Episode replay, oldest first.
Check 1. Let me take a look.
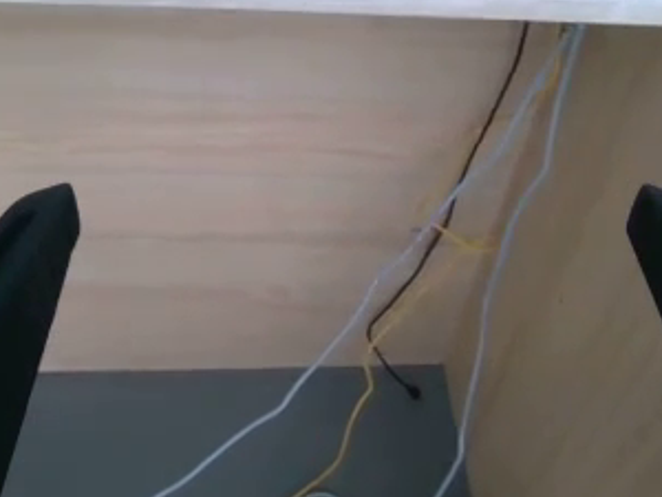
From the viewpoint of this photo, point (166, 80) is 73.9 cm away.
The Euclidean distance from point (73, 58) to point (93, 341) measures 48.8 cm.
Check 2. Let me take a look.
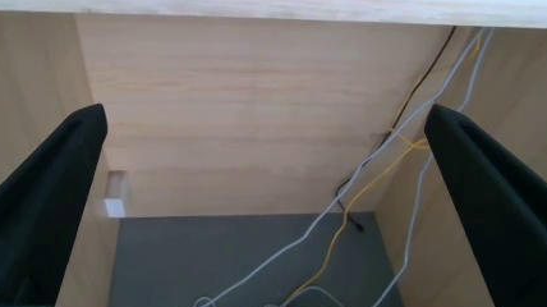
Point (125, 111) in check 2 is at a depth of 78.9 cm.
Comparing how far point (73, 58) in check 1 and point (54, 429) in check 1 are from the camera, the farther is point (54, 429) in check 1.
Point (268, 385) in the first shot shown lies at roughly 112.9 cm from the camera.
